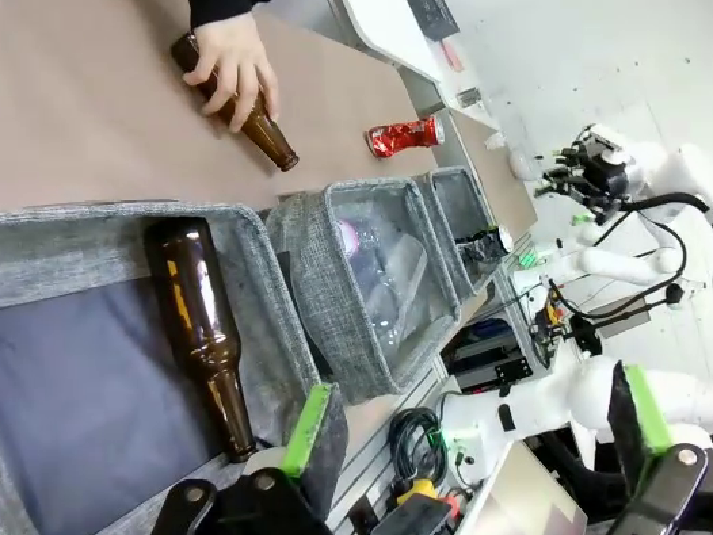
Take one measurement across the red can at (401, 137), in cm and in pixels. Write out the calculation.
Actual size ~ 12.6 cm
Edges: (369, 144), (442, 130)
Size in the image = sqrt((442 - 369)**2 + (144 - 130)**2) = 74 px
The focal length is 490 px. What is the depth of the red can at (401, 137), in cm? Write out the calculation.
Depth = focal length * actual size / size in the image = 490 * 12.6 / 74 = 83.4 cm
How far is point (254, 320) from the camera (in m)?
0.42
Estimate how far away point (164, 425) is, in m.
0.33
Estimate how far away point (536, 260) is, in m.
2.19
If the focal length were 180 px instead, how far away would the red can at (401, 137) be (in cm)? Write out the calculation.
Depth = focal length * actual size / size in the image = 180 * 12.6 / 74 = 30.6 cm
